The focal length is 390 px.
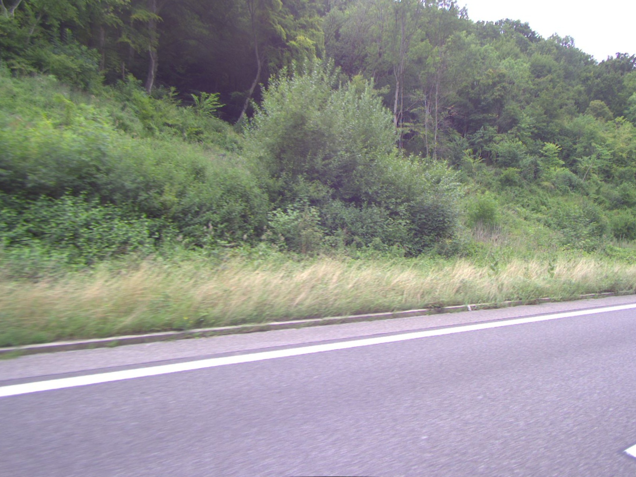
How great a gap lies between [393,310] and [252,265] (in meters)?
3.61

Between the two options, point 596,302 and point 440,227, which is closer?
point 596,302

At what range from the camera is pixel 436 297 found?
881 centimetres

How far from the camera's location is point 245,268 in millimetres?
9041

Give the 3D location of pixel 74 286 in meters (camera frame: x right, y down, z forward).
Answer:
(-4.08, 0.77, 6.76)

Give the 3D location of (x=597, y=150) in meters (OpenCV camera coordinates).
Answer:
(52.85, -16.02, 71.90)

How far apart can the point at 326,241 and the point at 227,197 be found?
10.9 ft

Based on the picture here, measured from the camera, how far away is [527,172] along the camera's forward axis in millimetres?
60637

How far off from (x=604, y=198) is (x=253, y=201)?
66.0 m

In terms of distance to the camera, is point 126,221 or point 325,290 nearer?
point 325,290

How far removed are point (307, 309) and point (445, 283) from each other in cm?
407

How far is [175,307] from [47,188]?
17.8 ft

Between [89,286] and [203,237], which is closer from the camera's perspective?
[89,286]

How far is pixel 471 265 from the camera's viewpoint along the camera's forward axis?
13.6 meters

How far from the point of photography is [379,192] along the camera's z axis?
1597 centimetres

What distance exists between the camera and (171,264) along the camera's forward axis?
8.45 m

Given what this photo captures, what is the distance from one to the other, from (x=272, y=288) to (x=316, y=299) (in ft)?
2.85

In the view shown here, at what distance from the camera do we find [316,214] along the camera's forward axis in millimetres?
13632

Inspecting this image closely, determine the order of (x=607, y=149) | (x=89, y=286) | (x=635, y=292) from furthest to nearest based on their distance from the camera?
(x=607, y=149) > (x=635, y=292) > (x=89, y=286)

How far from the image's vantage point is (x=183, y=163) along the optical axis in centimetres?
1192

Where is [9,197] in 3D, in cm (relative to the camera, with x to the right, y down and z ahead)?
(-653, -83, 860)

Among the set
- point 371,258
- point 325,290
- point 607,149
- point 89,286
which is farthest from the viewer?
point 607,149

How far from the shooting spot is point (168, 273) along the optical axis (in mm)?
7682
